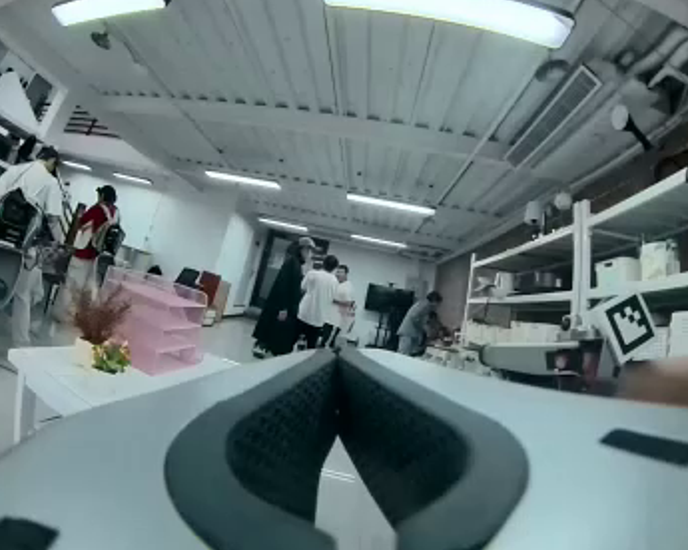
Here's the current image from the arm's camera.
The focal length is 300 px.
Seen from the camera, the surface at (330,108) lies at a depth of 257.7 centimetres.
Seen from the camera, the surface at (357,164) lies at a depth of 368.4 centimetres.
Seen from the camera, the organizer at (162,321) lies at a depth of 88.2 centimetres.
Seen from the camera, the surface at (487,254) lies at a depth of 452.6 centimetres.
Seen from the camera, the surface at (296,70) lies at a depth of 209.7 centimetres.
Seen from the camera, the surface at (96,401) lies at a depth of 61.0 centimetres.
